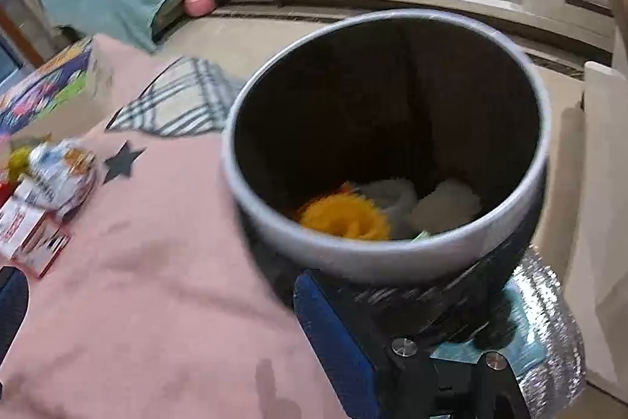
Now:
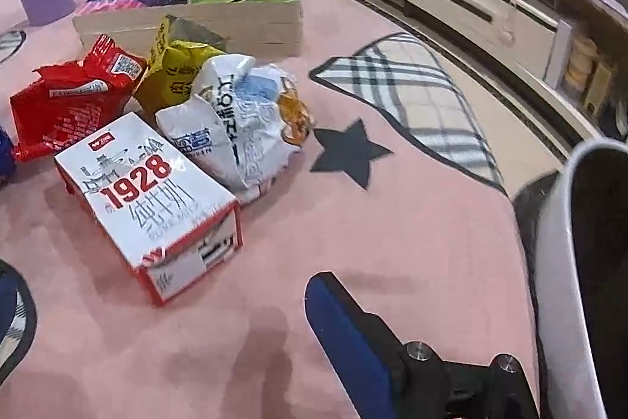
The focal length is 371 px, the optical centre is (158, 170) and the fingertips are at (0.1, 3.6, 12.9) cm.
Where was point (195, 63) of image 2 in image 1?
[26, 159]
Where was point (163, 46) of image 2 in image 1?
[10, 160]
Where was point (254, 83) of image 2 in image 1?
[51, 155]
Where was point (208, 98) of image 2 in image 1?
[31, 174]
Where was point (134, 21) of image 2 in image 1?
[4, 148]
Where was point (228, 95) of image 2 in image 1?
[38, 169]
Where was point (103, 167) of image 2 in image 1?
[0, 229]
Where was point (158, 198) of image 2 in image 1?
[20, 231]
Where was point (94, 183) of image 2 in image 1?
out of view
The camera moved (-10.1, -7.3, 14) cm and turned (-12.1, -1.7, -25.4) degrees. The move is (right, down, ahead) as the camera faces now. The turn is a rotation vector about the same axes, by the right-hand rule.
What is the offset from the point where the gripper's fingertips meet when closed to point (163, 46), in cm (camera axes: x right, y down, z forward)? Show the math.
In image 1: (10, 160)
Lens distortion: too large to triangulate
Depth by eye ≈ 18.5 cm
Right of the camera ≈ 0.3 cm
Down from the camera ≈ -6.4 cm
From the fingertips = (right, down, depth) - fingertips = (0.3, -6.4, 18.5) - (0.1, 3.6, 12.9) = (0.2, -10.0, 5.6) cm
Between the fingers? no
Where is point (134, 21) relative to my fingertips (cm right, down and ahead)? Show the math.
In image 1: (4, 148)
Lens distortion: too large to triangulate
Depth by eye ≈ 26.3 cm
Right of the camera ≈ -1.8 cm
Down from the camera ≈ -11.1 cm
From the fingertips = (right, down, depth) - fingertips = (-1.8, -11.1, 26.3) - (0.1, 3.6, 12.9) = (-1.9, -14.7, 13.4) cm
Between the fingers? no
